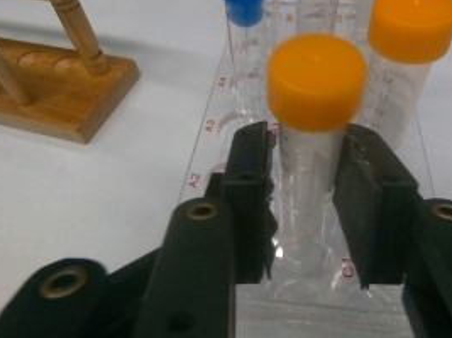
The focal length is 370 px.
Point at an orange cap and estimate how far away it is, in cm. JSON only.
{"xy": [315, 66], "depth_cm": 6.3}
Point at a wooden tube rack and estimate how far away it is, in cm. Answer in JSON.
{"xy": [44, 88], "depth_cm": 23.7}
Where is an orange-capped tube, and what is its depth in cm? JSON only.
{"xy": [415, 9], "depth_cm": 8.7}
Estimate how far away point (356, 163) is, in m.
0.082
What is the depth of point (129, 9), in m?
0.328
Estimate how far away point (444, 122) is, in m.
0.225
